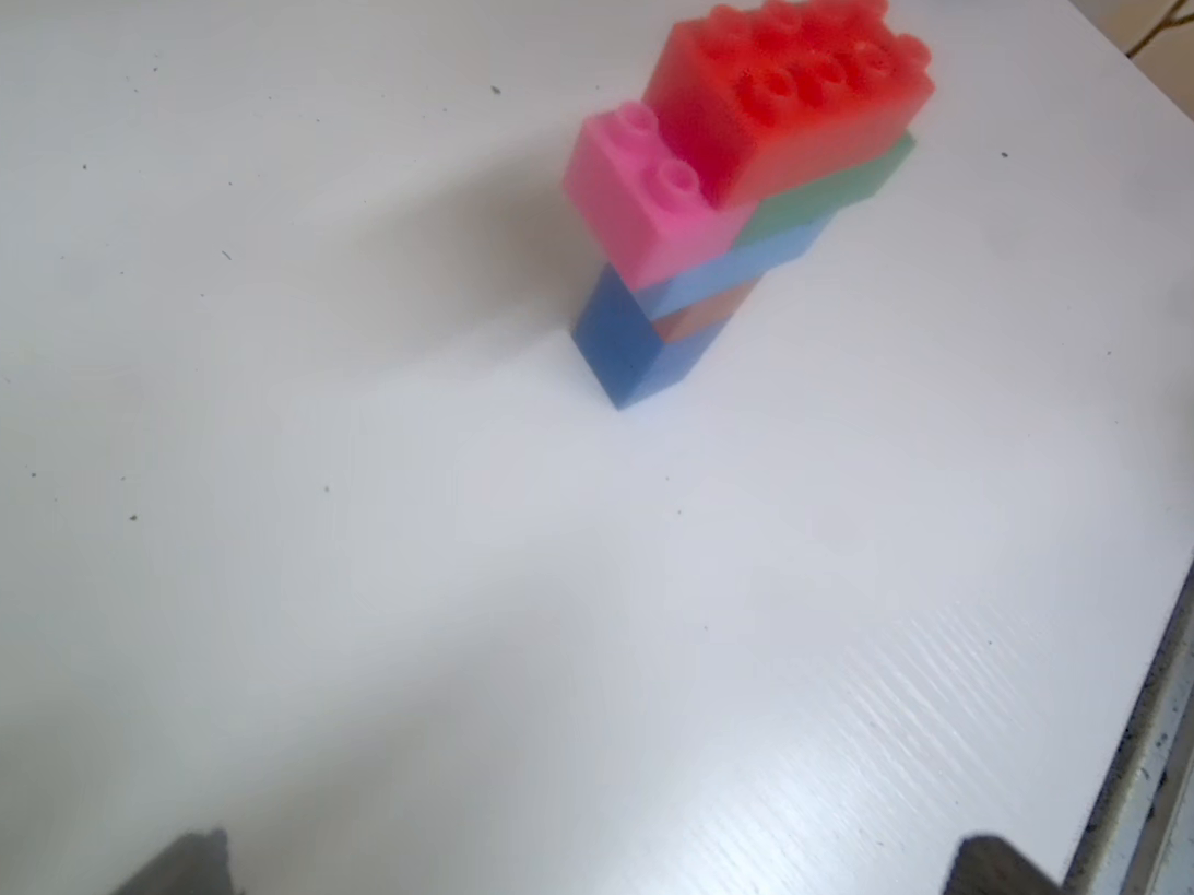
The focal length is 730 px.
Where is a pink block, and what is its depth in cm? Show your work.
Location: (635, 190)
Edges: (577, 143), (709, 259)
Size in the image = √((709 - 577)² + (259 - 143)²) = 176 px
True size ≈ 4.1 cm
Depth = focal length × true size / size in the image = 730 × 4.1 / 176 = 17.0 cm
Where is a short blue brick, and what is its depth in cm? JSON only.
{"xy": [635, 363], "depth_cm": 22.7}
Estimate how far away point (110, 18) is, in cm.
23.8
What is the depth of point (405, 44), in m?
0.276
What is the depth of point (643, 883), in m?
0.186
